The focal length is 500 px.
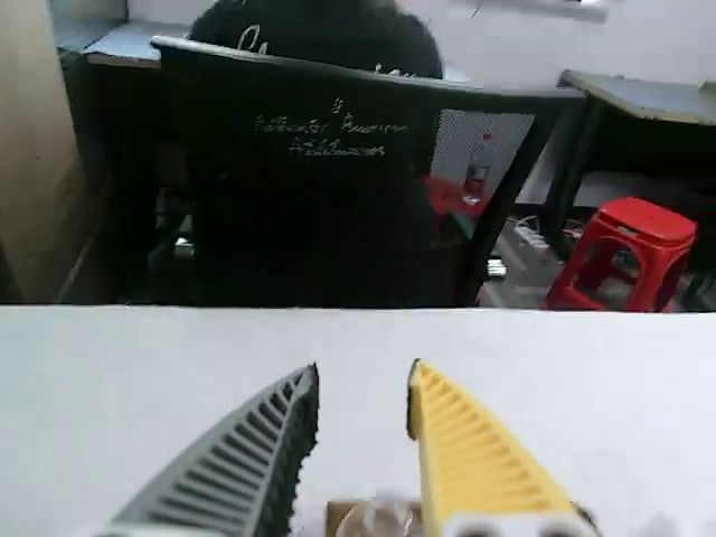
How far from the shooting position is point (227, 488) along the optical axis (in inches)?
3.30

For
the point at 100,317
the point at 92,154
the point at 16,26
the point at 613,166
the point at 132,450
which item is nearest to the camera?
the point at 132,450

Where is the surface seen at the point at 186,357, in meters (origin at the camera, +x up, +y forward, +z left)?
(-0.077, 0.444, 0.151)

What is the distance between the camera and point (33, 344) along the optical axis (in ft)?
1.44

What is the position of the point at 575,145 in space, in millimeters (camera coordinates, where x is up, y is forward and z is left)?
(523, 2140, -917)

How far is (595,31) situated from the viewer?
207.7 cm

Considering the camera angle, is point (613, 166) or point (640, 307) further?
point (613, 166)

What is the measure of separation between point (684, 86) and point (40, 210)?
2.46m

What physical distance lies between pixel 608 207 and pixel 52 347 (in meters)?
1.69

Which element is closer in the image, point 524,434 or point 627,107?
point 524,434

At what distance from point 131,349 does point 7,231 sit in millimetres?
766

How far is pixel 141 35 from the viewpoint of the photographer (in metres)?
1.66

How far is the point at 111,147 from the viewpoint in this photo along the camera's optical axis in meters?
1.62

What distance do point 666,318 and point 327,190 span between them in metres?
0.42

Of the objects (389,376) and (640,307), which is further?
(640,307)

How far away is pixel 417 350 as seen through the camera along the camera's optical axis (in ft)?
1.59

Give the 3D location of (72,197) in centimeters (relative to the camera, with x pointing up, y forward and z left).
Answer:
(18.8, 131.8, 74.4)

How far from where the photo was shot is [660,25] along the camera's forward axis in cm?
209.6

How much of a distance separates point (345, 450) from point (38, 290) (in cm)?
102.8

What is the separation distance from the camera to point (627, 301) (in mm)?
1694

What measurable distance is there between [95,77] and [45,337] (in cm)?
132.1

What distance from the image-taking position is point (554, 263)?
2.12 meters

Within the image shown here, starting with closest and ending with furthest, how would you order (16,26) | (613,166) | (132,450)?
(132,450) < (16,26) < (613,166)
